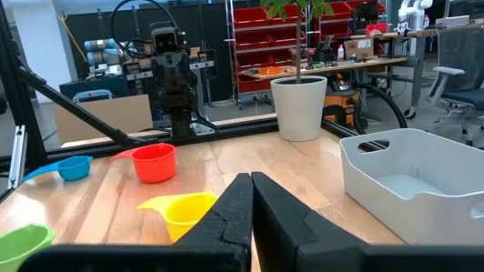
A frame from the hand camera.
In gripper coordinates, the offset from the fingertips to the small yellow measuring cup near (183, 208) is 60 millimetres to the left, 183 millimetres down and 247 millimetres forward.
